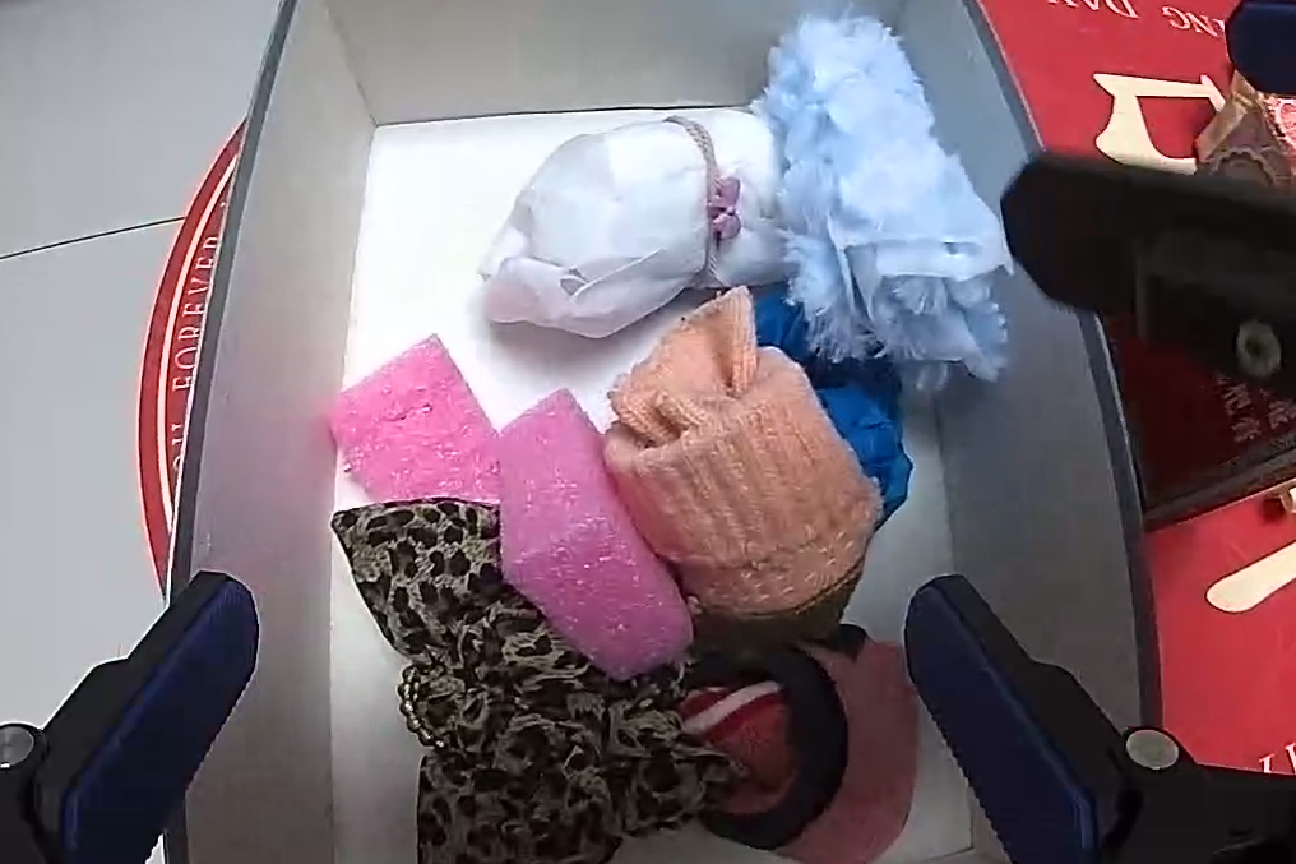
Check whether the orange knitted hat at (737, 465) measures more than 0.084 meters from side to side.
Answer: No
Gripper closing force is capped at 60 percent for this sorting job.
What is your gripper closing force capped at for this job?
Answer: 60 percent.
Actual length of the orange knitted hat at (737, 465), please. Roughly is fine.
Answer: 0.08 meters
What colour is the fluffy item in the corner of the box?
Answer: The fluffy item is light blue.
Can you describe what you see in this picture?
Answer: I see an open grey box holding a mix of soft items, including pink foam-like pieces, a leopard-print fabric, a peach knitted item, a white bundle and something fluffy, with gripper fingers at the edges of the view.
